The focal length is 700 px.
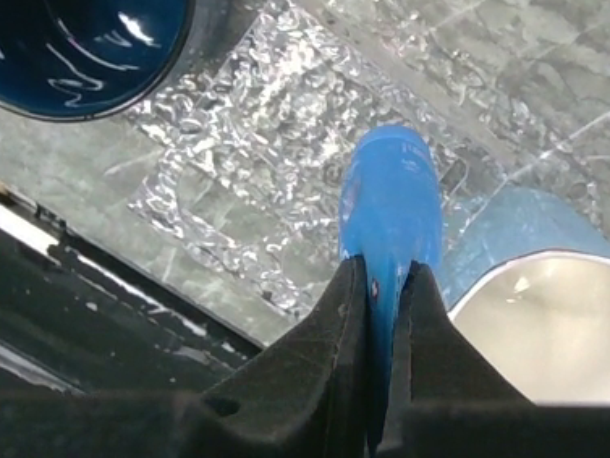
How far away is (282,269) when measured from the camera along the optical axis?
348 millimetres

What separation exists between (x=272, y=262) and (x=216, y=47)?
0.341 ft

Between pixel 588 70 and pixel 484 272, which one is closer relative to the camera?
pixel 484 272

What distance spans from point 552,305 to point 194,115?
0.186m

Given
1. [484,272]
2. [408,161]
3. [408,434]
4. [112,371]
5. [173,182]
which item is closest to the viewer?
[408,434]

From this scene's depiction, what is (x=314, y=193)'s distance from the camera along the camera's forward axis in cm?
33.3

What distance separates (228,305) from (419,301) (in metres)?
0.250

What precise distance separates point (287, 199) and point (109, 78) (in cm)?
9.4

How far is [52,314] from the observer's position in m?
0.364

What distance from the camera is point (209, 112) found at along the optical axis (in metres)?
0.327

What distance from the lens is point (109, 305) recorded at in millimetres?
361

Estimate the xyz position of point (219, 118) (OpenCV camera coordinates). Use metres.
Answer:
(-0.038, -0.050, 0.327)

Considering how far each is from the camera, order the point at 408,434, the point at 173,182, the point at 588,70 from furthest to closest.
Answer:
the point at 173,182
the point at 588,70
the point at 408,434

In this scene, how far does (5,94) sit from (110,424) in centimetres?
23.2

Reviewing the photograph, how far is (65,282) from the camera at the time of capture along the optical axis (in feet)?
1.178

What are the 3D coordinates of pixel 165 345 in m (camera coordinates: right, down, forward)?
(-0.067, 0.057, 0.365)

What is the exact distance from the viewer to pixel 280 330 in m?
0.359

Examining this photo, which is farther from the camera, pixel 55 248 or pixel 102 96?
pixel 55 248

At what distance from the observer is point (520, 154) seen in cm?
32.1

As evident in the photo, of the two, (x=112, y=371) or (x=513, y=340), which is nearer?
(x=513, y=340)

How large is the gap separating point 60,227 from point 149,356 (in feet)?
0.250

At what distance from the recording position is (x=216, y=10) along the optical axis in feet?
0.869

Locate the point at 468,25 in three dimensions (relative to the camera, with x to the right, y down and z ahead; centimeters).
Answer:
(7.3, -9.2, 30.4)
